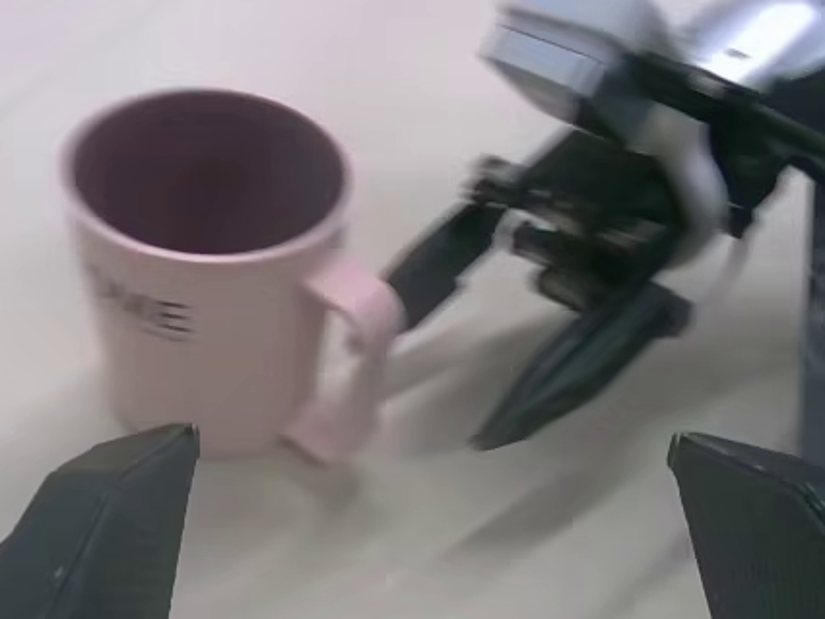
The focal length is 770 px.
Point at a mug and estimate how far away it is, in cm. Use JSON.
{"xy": [228, 272], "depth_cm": 20.0}
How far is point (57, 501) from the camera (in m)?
0.072
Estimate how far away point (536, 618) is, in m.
0.234
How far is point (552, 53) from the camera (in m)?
0.205
